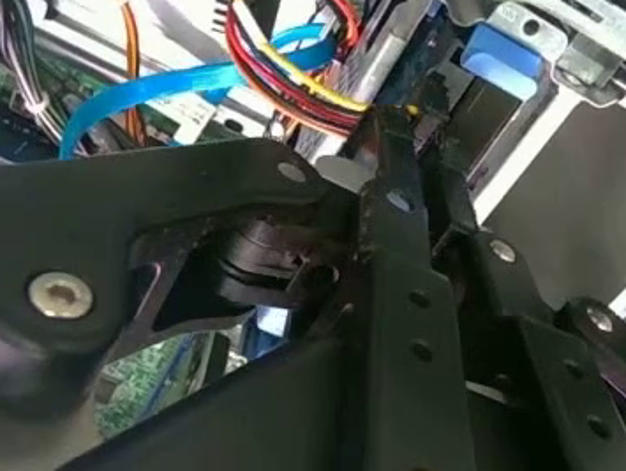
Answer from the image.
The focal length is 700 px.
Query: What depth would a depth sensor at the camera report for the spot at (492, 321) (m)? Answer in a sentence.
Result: It's roughly 0.107m from the lens.
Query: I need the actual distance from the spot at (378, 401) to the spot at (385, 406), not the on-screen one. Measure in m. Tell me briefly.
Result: Best guess: 0.001m.
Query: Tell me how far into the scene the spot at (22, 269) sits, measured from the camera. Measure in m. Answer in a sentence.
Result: Its depth is about 0.074m.
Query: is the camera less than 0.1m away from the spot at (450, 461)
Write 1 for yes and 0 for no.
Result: 1
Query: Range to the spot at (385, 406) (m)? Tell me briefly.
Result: Maybe 0.072m.
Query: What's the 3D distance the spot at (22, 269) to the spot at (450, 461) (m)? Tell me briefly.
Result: Straight line: 0.048m.
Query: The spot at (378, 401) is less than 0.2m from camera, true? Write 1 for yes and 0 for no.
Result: 1
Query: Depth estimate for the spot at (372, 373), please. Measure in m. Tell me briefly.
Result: 0.076m.
